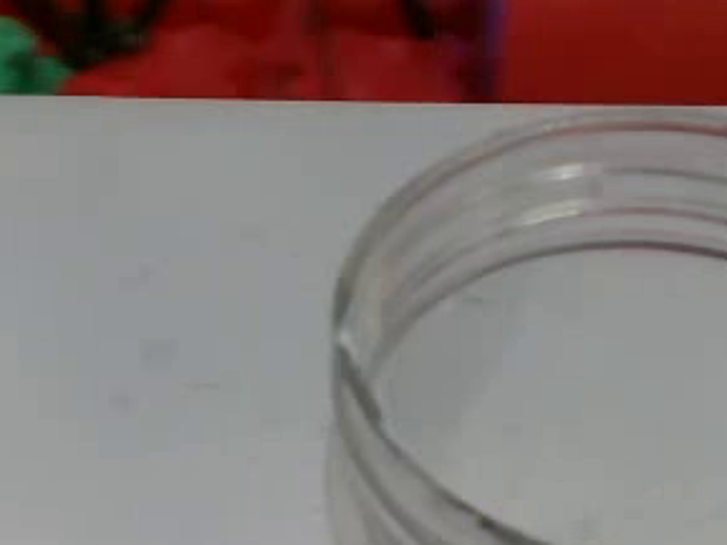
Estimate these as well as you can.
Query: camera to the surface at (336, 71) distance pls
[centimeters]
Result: That's 100.7 centimeters.
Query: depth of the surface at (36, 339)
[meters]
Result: About 0.685 meters from the camera.
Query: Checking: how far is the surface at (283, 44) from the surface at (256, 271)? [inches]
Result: Close to 15.1 inches.
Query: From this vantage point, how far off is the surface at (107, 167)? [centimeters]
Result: About 80.6 centimeters from the camera.
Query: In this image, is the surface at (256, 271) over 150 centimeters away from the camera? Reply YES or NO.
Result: NO
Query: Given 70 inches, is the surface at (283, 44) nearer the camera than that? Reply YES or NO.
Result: YES
